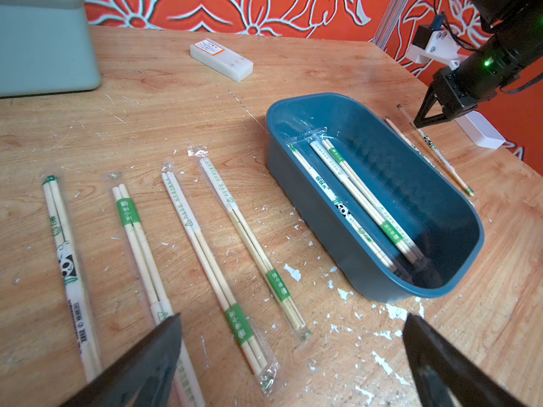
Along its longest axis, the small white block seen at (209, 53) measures 0.10 metres.
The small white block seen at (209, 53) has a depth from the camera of 0.38 metres.
